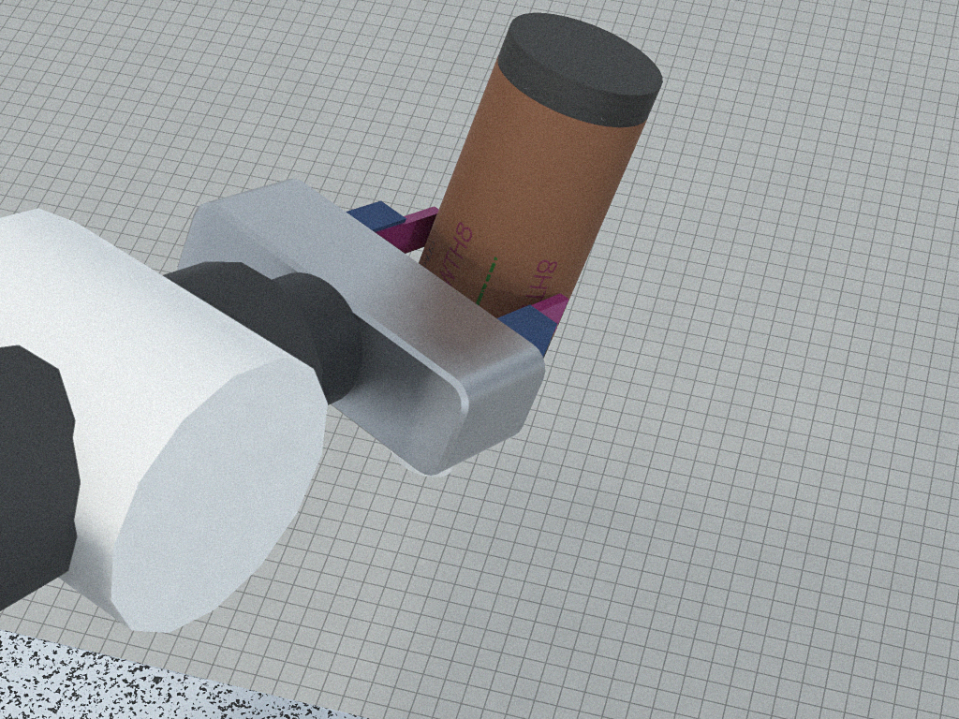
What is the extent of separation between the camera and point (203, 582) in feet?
2.299

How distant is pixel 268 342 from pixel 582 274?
1.840 m

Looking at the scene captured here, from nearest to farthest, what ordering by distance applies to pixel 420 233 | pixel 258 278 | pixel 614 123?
1. pixel 258 278
2. pixel 614 123
3. pixel 420 233

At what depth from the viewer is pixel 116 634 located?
2.169m

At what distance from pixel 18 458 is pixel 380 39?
2237 mm

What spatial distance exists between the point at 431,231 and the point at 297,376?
215mm

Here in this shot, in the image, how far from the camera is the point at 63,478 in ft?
2.111

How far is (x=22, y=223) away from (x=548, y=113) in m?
0.224

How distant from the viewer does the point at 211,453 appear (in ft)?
2.178

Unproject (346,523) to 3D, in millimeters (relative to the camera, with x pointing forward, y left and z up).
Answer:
(2267, 145, -179)

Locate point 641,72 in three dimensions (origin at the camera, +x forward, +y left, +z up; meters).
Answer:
(0.847, -0.066, 0.117)

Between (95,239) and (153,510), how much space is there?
116mm

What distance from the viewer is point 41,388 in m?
0.651

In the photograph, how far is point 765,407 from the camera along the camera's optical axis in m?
2.382

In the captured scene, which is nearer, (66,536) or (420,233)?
(66,536)

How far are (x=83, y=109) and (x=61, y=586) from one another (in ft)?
2.528

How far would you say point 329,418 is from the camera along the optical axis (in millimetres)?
2369

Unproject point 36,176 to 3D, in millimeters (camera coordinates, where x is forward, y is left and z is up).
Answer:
(2637, 561, 232)

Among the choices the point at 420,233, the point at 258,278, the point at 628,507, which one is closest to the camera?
the point at 258,278

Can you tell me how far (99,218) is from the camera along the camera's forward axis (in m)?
2.586

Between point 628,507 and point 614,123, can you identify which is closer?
point 614,123

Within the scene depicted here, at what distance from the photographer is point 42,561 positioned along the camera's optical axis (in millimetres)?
645
